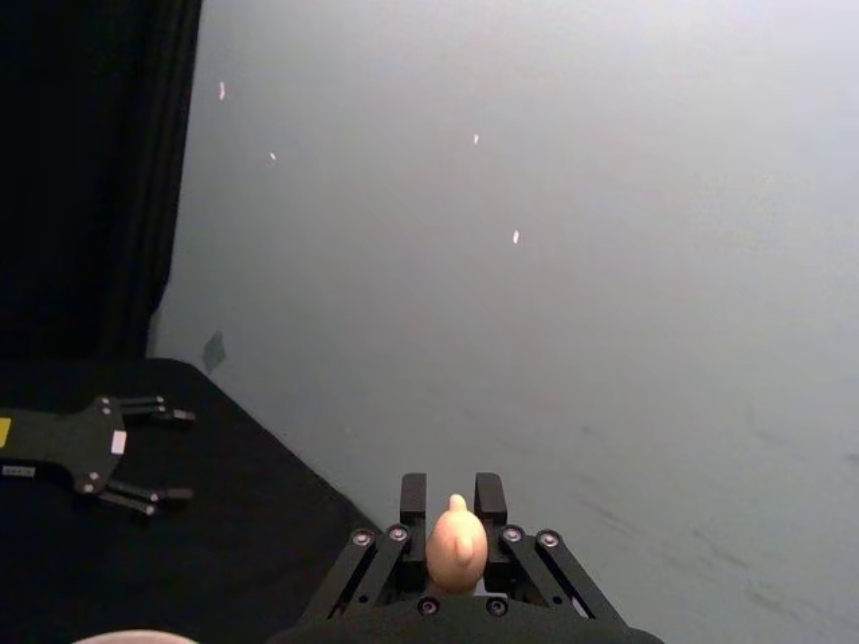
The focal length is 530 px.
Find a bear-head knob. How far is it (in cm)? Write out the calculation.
Pixel: (457, 544)
Edge pixels: (427, 544), (487, 544)
Apparent size = 487 - 427 = 60 px
True size ~ 1.5 cm
Distance = focal length * true size / apparent size = 530 * 1.5 / 60 = 13.2 cm
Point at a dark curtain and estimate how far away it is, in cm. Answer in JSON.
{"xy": [81, 176], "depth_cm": 86.3}
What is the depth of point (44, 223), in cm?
84.6
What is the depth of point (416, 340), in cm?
58.6
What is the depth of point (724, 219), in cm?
39.5
